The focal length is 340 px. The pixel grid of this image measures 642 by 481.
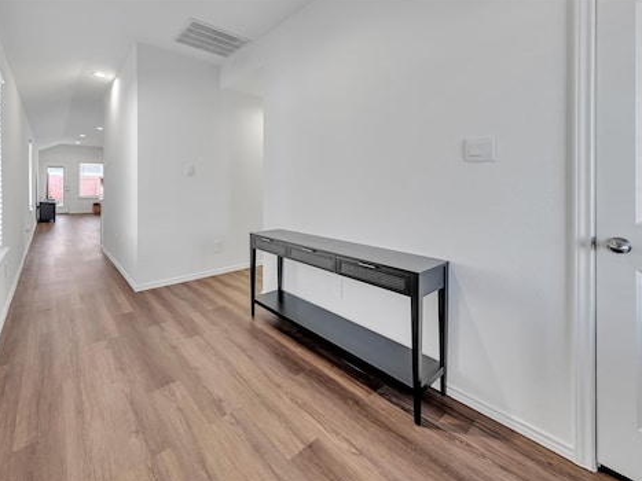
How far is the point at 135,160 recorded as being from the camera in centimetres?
358

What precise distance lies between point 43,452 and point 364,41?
2.89 m

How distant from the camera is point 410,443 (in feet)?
5.39

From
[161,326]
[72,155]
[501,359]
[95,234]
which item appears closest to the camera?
[501,359]

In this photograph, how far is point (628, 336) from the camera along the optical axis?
1.48 metres

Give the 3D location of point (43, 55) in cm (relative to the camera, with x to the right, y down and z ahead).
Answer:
(-315, -210, 348)

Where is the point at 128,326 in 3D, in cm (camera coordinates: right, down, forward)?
(-164, 73, 271)

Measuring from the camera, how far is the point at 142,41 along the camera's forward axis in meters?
3.35

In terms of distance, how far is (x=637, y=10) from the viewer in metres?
1.41

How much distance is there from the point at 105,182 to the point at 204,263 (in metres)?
2.90

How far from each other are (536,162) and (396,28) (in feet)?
3.87

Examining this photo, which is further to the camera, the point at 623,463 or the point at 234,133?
the point at 234,133

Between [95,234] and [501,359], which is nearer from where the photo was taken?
[501,359]

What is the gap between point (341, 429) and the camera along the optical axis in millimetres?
1692

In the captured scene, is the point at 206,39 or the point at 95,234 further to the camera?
the point at 95,234

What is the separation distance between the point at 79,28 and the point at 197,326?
118 inches

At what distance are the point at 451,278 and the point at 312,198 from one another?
4.19ft

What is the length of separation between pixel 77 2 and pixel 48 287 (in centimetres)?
296

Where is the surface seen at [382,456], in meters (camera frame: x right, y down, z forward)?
(0.26, 0.95, 1.55)

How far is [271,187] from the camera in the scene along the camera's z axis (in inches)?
128

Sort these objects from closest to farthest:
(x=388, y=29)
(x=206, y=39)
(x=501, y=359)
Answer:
1. (x=501, y=359)
2. (x=388, y=29)
3. (x=206, y=39)

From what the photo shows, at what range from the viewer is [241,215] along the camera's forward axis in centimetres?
457

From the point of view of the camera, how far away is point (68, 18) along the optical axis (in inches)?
108
